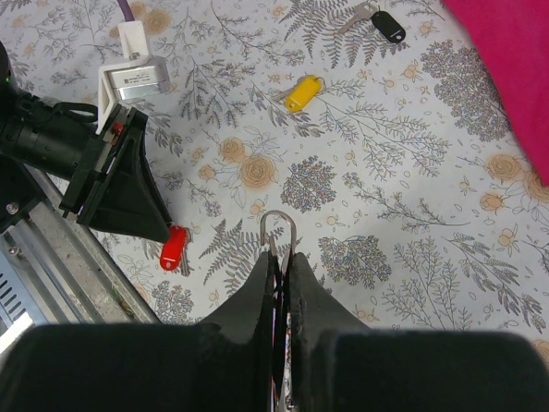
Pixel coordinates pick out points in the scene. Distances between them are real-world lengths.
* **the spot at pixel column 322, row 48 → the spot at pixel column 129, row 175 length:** 0.264 meters.
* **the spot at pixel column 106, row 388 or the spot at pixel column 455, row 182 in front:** The spot at pixel column 106, row 388.
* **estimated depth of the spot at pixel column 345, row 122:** 0.394 meters.
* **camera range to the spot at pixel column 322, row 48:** 0.425 meters.
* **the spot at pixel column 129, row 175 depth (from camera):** 0.321 meters.
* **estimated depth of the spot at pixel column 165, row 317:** 0.372 meters.
